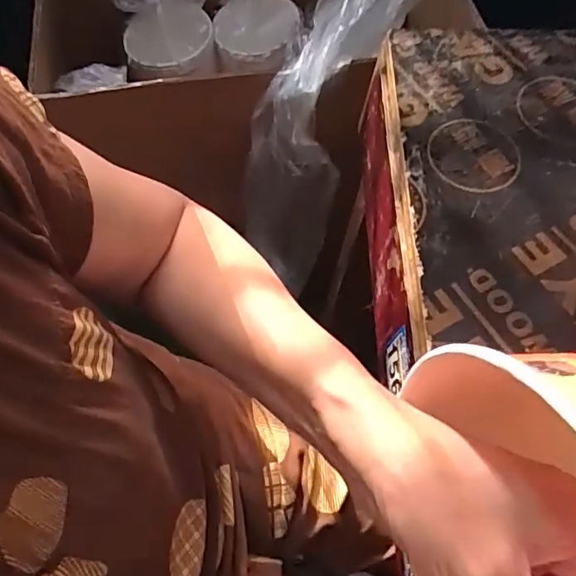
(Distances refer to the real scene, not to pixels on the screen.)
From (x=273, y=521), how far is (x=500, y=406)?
0.322m

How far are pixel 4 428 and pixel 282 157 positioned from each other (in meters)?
0.456

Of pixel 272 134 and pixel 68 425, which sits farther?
pixel 272 134

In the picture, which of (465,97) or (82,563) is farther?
(465,97)

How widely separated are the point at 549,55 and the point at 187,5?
682 millimetres

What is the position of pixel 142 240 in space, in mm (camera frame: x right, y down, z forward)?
(-90, -29, 301)

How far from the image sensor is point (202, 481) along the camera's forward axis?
0.392 m

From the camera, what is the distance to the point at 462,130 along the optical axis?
38.2 centimetres

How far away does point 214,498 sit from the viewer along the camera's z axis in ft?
1.333

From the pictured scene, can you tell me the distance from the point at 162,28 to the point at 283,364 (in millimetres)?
757

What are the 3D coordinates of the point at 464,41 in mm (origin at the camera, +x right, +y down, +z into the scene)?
(139, -199, 418)

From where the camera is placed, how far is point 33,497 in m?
0.220

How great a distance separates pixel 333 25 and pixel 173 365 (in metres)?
0.403

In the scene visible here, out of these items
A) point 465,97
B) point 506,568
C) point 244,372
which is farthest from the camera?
point 465,97

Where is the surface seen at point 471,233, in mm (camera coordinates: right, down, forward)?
(118, -37, 347)

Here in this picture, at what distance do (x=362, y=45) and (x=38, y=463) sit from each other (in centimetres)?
57.1

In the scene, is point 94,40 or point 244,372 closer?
point 244,372

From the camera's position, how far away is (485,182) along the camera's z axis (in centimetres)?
36.5

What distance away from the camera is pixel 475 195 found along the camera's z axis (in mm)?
359

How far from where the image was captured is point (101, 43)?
2.969ft

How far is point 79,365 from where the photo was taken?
0.239 metres

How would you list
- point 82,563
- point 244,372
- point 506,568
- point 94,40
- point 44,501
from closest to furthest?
point 506,568
point 44,501
point 82,563
point 244,372
point 94,40

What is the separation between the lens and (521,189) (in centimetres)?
36.3
